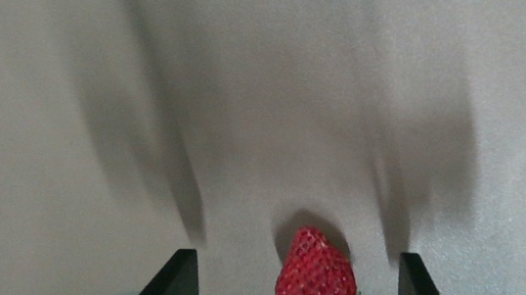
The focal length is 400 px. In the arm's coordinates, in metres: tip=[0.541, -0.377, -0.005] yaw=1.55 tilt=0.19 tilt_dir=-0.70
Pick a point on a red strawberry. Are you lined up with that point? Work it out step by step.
Red strawberry: pixel (315, 282)
Where the gripper would land: (298, 279)
Error right in the image: about 0.011 m
Error up in the image: about 0.013 m
Image right, in the arm's axes = (cos(yaw), sin(yaw)) = (cos(1.55), sin(1.55)) = (0.021, 1.000)
Image up, in the arm's axes = (-sin(yaw), cos(yaw)) = (-1.000, 0.021)
Move = error right * image right + error up * image up = 0.011 * (0.021, 1.000) + 0.013 * (-1.000, 0.021) = (-0.013, 0.011) m
Goal = tip + move = (0.541, -0.377) + (-0.013, 0.011) = (0.528, -0.366) m
Length of the move = sqrt((-0.013)^2 + 0.011^2) = 0.017 m
Lined up (within 0.02 m)? 0.017 < 0.02, so yes
